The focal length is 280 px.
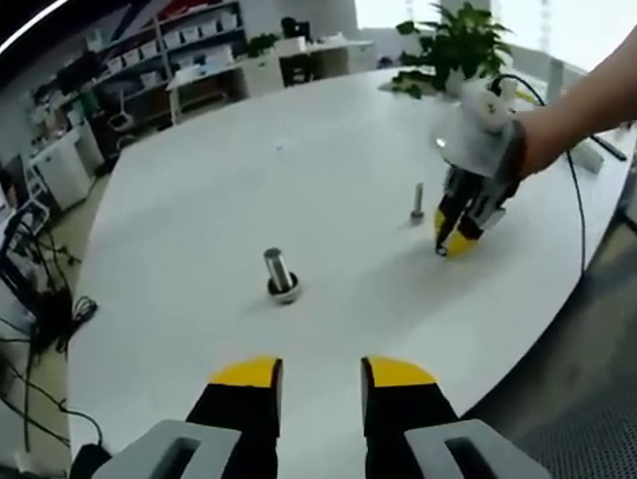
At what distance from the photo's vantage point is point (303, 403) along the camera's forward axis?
0.745ft

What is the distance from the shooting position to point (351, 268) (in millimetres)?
337

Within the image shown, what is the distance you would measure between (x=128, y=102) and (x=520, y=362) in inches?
209.47

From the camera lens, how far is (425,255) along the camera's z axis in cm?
33.4

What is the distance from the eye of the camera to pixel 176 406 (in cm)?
22.7

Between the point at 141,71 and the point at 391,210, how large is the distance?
5106mm

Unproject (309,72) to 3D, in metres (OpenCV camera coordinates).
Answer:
(-0.115, -2.249, 3.349)

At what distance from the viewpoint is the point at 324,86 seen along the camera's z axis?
1.027 metres

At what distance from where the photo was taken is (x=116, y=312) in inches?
12.68

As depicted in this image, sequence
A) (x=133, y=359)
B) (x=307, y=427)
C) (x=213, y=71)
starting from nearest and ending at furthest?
1. (x=307, y=427)
2. (x=133, y=359)
3. (x=213, y=71)

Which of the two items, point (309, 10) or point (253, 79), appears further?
point (309, 10)

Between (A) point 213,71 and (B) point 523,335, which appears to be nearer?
(B) point 523,335

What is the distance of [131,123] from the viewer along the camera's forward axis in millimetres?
3362

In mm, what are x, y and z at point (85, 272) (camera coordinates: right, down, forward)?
(-434, 65, 393)

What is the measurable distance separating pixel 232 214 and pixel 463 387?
0.406 m

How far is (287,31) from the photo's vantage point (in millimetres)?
2970

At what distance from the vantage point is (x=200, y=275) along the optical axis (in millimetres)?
358

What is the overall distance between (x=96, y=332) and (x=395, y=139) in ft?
2.183

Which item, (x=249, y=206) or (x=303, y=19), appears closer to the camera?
(x=249, y=206)

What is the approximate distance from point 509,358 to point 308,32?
156.55 inches

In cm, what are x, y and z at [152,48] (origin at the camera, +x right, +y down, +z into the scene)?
(-275.1, -314.1, 327.5)

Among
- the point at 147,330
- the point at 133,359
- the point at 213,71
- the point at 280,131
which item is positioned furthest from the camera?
the point at 213,71

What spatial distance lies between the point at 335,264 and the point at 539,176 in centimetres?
45.8
